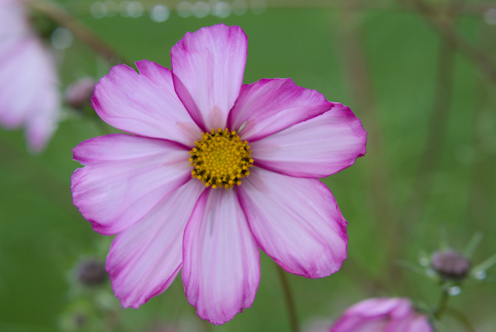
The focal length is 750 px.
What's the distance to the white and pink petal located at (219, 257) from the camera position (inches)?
7.0
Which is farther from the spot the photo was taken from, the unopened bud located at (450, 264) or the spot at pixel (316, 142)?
unopened bud located at (450, 264)
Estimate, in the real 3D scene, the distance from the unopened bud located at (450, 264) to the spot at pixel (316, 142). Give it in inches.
2.5
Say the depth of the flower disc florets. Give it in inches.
7.3
